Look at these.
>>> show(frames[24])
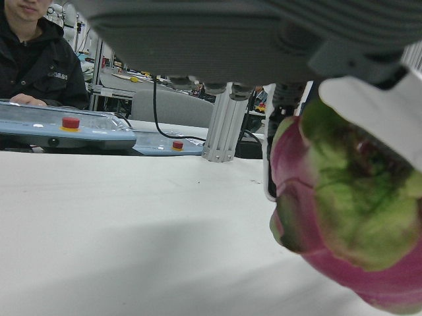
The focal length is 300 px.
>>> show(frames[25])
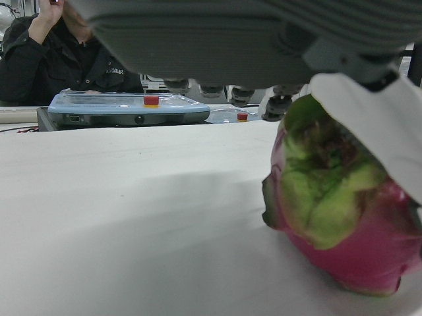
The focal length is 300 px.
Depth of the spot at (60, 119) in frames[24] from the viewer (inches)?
~23.5 in
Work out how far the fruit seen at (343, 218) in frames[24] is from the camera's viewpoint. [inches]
~4.6 in
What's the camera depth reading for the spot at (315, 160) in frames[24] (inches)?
~5.0 in
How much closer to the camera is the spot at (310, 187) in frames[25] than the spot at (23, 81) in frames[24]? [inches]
37.3 in
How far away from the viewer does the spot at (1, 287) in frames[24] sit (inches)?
~8.2 in
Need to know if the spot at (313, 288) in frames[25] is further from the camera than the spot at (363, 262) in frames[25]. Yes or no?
yes
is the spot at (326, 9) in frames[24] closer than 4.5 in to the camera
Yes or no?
yes
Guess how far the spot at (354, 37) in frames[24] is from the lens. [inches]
~2.8 in
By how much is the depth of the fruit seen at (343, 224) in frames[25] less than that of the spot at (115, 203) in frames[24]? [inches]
9.4 in
